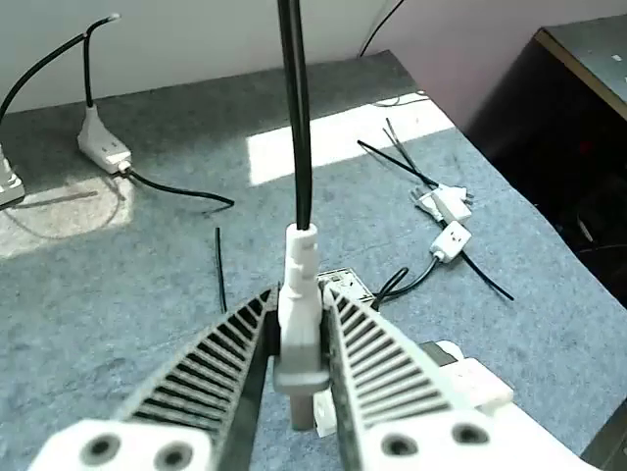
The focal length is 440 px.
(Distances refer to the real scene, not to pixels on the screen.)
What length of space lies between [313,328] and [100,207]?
0.428m

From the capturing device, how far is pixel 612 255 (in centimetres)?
135.2

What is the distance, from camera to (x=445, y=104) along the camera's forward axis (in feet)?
3.547

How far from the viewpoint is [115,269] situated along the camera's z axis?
1.460 feet

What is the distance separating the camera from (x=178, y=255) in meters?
0.477

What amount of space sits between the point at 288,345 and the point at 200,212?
0.418m

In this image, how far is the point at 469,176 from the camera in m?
0.691

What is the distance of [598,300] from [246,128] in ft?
1.720

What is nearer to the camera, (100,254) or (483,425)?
(483,425)

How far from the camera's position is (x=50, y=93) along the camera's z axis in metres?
0.518

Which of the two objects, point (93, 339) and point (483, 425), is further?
point (93, 339)

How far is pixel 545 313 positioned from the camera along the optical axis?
1.800 ft

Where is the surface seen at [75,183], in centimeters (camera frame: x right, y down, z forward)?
(-26.1, -6.1, 49.2)

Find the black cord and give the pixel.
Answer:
[295,118]

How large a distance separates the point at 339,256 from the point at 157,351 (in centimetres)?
23.1

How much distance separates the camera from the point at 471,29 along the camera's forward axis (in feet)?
2.998

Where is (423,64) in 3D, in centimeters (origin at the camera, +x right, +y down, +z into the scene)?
(22.8, -35.3, 90.2)

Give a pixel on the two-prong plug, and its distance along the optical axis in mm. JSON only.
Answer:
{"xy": [299, 314], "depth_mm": 126}

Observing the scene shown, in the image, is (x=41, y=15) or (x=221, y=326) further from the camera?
(x=41, y=15)
